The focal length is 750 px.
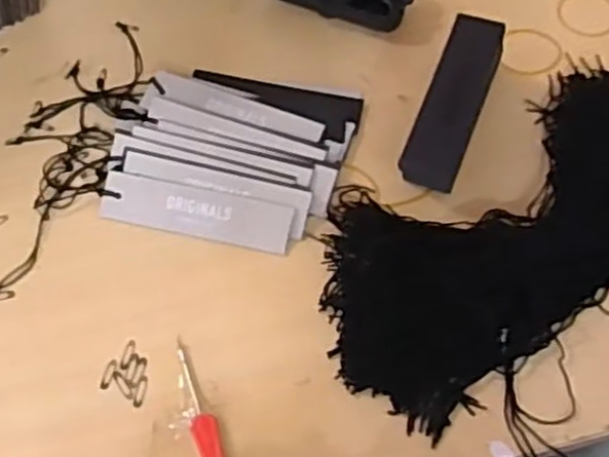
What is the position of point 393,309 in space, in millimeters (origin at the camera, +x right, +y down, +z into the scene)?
(52, 48, 455)

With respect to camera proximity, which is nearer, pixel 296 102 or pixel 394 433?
pixel 394 433

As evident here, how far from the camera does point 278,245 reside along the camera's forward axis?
483mm

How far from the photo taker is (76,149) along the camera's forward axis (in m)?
0.51

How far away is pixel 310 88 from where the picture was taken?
548mm

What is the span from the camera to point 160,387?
1.417 feet

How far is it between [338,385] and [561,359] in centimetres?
13.1

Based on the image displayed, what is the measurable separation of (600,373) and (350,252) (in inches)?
6.23

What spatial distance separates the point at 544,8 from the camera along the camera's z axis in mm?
608

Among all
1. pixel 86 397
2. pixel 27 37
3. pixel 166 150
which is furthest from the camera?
pixel 27 37

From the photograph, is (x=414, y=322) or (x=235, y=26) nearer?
(x=414, y=322)

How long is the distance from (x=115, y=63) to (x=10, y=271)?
7.18 inches

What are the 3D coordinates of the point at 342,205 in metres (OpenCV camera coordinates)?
(0.024, -0.015, 0.499)

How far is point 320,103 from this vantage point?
0.53 m

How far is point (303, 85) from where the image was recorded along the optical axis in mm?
550

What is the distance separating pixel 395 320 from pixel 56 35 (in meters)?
0.34

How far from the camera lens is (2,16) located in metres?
0.55

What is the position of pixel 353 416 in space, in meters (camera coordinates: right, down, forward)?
(0.027, 0.108, 0.435)

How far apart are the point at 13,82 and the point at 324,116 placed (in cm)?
23.1

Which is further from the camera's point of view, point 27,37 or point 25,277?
point 27,37

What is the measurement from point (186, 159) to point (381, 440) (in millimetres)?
215

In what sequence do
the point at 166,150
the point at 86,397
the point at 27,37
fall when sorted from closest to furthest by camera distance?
the point at 86,397 → the point at 166,150 → the point at 27,37

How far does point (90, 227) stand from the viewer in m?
0.48
